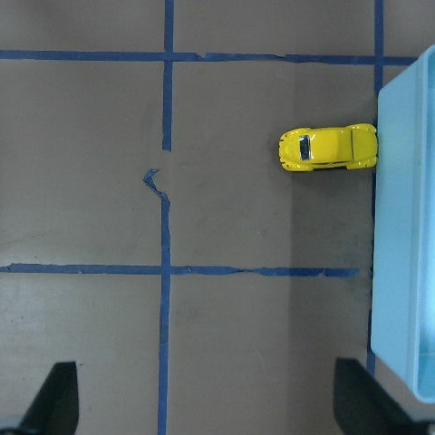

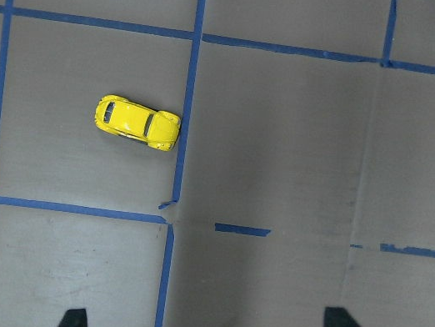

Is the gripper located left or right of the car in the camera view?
right
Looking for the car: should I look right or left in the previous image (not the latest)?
right
